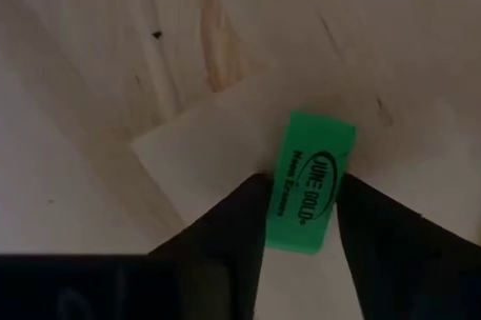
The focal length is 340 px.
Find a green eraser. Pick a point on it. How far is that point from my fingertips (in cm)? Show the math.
Where the fingertips would meet: at (307, 193), depth ≈ 11.0 cm
Green eraser: at (319, 136), depth ≈ 9.2 cm
Ahead = object depth - fingertip depth = 9.2 - 11.0 = -1.8 cm
Right of the fingertips ≈ 0.2 cm
Down from the fingertips ≈ -1.8 cm
Distance = √(ahead² + right² + down²) = √((-1.8)² + 0.2² + (-1.8)²) = 2.6 cm
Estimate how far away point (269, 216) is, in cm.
9.6
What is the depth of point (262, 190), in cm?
9.3
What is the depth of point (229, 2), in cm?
8.3
